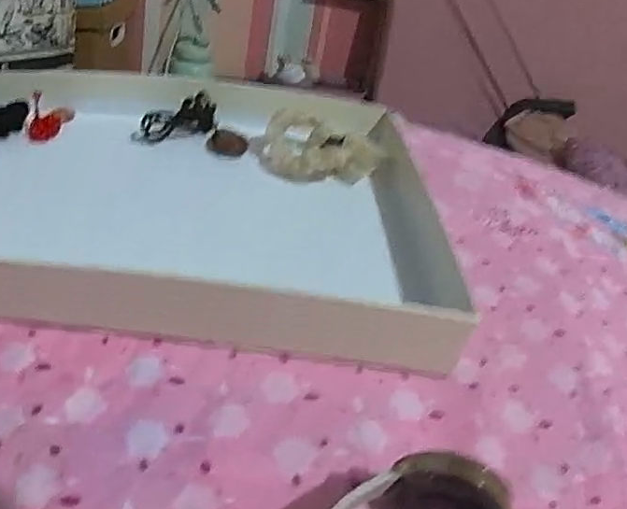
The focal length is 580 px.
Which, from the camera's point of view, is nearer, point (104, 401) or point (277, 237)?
point (104, 401)

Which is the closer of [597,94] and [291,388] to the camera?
[291,388]

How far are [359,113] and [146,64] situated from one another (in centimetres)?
103.2

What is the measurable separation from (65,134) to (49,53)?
2.071ft

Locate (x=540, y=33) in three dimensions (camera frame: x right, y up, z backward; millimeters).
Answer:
(528, 534, -1198)

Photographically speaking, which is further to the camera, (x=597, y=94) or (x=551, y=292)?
(x=597, y=94)

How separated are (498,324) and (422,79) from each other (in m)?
1.042

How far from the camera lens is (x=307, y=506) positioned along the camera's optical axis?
0.582ft

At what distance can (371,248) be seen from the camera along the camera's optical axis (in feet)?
1.034

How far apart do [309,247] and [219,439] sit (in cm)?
13.4

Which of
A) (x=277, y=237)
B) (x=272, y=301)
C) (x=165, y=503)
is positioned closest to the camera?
(x=165, y=503)

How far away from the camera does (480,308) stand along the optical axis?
0.290 metres

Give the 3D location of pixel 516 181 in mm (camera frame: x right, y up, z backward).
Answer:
(158, 63, -433)

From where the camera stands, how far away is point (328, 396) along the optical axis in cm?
22.1

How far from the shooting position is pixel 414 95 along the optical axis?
4.056 feet

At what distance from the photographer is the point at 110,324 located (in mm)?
220

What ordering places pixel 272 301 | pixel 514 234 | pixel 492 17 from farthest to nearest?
1. pixel 492 17
2. pixel 514 234
3. pixel 272 301

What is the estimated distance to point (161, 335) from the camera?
0.225 meters

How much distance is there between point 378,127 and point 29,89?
0.841ft

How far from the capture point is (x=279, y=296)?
0.707ft

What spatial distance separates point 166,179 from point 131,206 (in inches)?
1.54

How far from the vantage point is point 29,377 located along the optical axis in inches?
7.68

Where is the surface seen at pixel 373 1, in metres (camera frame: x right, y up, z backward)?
(0.153, 0.592, -1.246)
